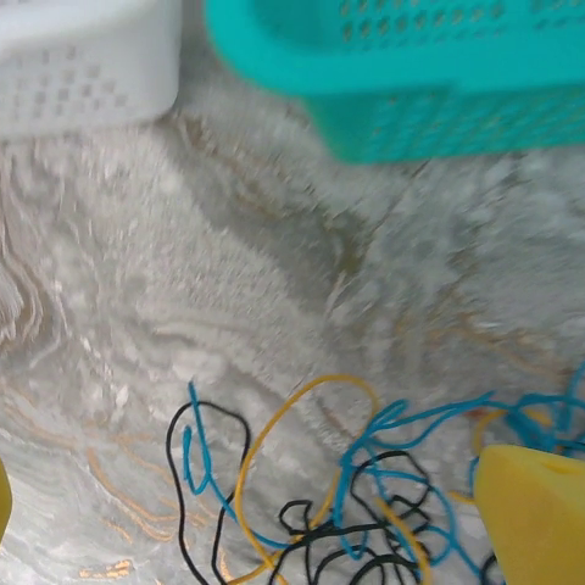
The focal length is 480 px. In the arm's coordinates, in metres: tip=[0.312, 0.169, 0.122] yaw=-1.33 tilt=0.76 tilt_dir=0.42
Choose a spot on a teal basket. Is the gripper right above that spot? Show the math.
Teal basket: pixel (430, 73)
Where the gripper would land: (286, 457)
Offset right in the picture: about 0.049 m
Offset up in the picture: about 0.091 m
Picture right, in the arm's axes = (cos(yaw), sin(yaw)) = (cos(-1.33), sin(-1.33)) = (0.238, -0.971)
Picture up, in the arm's axes = (-sin(yaw), cos(yaw)) = (0.971, 0.238)
Move = offset right * picture right + offset up * picture up = 0.049 * (0.238, -0.971) + 0.091 * (0.971, 0.238) = (0.100, -0.026) m
Target = tip + move = (0.312, 0.169) + (0.100, -0.026) = (0.412, 0.143) m
Length of the move = sqrt(0.100^2 + (-0.026)^2) = 0.103 m
Lined up (within 0.02 m)? 0.103 >= 0.02, so no
